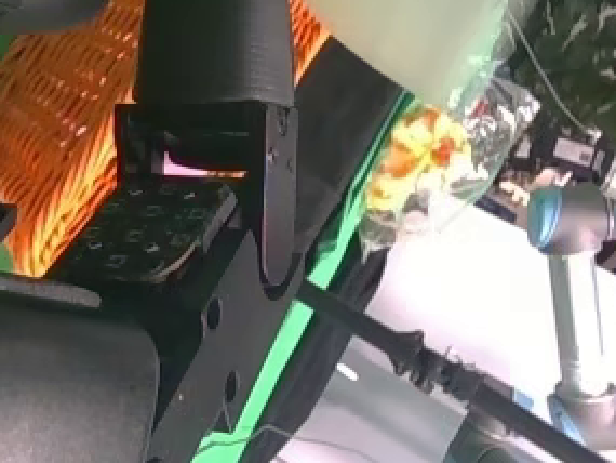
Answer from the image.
estimated depth of the point at (565, 89) (feet)	11.7
sensor-to-point at (454, 146) distance (feet)	3.3
the point at (530, 152) z distance from camera (feet)	3.8
the point at (431, 280) camera range (feet)	6.0
the point at (537, 243) depth estimate (feet)	4.9
camera depth of the point at (554, 55) (feet)	11.5
depth of the point at (355, 366) (feet)	5.1
